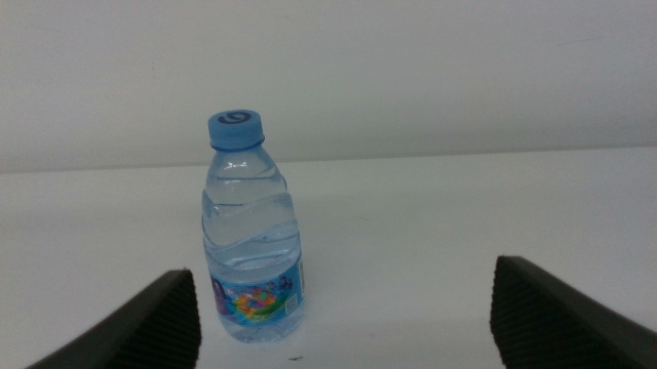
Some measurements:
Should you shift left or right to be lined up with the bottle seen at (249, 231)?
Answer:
Left.
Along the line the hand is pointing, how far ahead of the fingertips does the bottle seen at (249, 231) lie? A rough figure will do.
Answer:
Around 160 millimeters.
